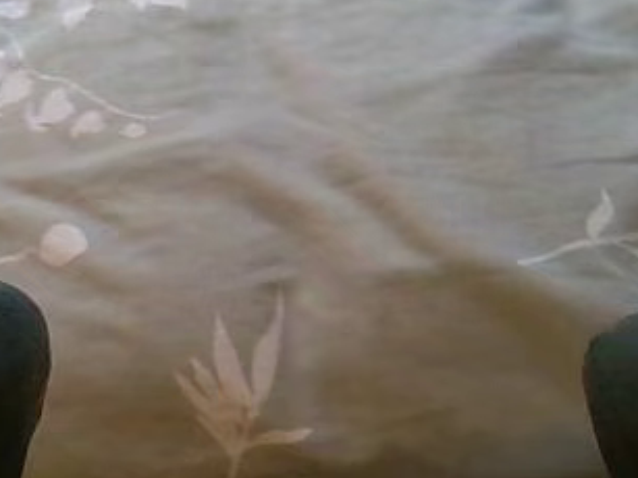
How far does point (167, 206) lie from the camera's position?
35.7 centimetres

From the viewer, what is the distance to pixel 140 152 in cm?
37.2

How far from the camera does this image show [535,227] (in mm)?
337

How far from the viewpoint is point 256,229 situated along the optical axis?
349mm

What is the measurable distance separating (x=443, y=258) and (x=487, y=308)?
0.084ft

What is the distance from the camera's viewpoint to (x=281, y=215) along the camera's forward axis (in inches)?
13.80

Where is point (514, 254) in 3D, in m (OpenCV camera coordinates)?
(0.075, 0.006, 0.333)

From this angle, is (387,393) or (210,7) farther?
(210,7)

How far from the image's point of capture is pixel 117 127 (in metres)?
0.380

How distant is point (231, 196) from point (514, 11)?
0.153 m

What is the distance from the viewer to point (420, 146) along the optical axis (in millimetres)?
358

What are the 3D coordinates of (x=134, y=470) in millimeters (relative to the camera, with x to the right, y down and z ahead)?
(-76, 95, 333)

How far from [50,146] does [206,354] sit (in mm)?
127

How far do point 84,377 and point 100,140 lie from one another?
11.1 cm

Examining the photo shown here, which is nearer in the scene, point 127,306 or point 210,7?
point 127,306

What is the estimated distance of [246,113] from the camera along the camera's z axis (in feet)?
1.235

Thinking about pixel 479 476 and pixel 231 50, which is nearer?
pixel 479 476

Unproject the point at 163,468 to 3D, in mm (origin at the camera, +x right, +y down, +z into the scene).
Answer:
(-64, 94, 333)

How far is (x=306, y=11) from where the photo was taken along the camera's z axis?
40.2cm

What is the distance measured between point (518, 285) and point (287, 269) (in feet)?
0.296

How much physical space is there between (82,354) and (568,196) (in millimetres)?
205
